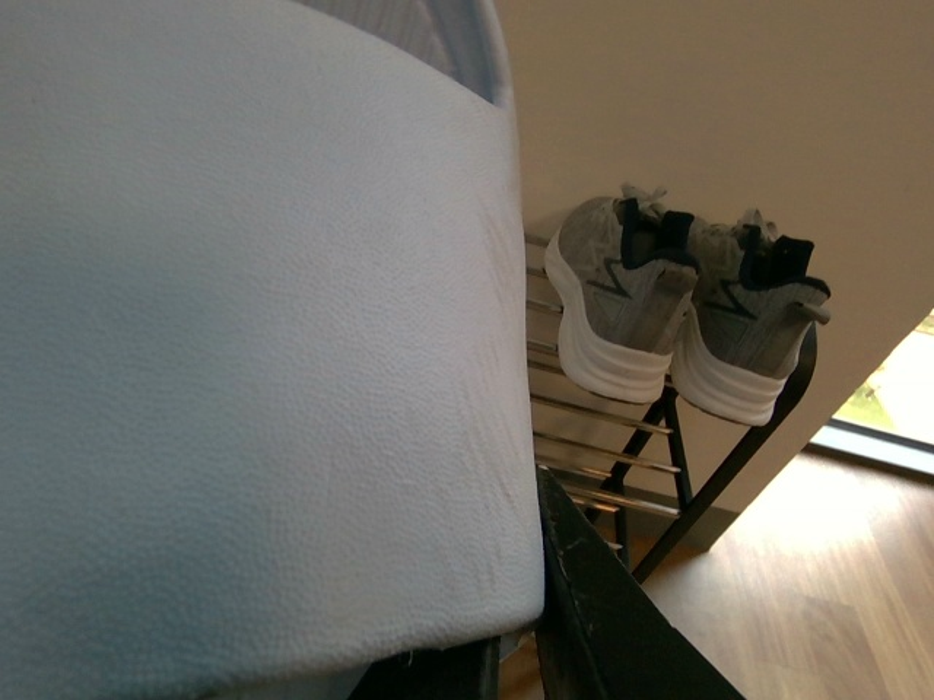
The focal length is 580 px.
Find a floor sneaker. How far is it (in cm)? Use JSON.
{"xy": [620, 269], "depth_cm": 36.7}
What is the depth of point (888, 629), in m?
0.859
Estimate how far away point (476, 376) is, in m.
0.072
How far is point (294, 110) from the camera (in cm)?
6.8
